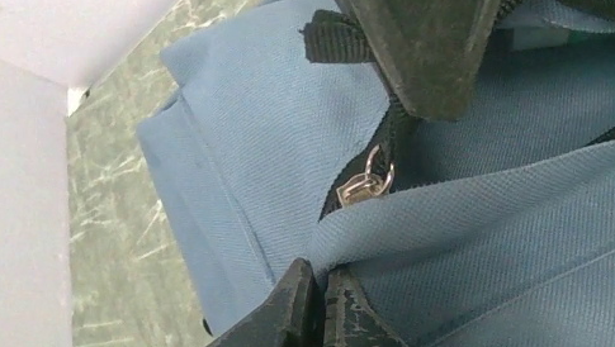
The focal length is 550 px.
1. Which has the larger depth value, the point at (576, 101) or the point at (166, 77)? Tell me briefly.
The point at (166, 77) is further away.
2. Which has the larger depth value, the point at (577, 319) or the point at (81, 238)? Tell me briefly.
The point at (81, 238) is further away.
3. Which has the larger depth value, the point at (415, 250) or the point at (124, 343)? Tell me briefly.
The point at (124, 343) is further away.
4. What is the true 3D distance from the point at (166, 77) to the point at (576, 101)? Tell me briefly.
Around 42.9 cm, point to point.
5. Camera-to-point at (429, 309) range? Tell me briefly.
I'd say 15.5 cm.
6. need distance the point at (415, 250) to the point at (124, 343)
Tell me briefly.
approx 38.2 cm
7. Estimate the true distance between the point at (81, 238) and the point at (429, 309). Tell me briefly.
47.8 cm or so.
